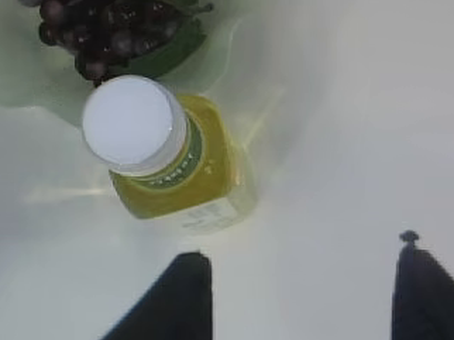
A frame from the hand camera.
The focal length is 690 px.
Query: What forward advance puts the fingertips level with the bottle located at x=168, y=151?
(1) 7.9 centimeters (2) 16.5 centimeters
Result: (2) 16.5 centimeters
Query: What direction, left or right, puts the gripper in line with the bottle located at x=168, y=151?
(1) left (2) right
Result: (1) left
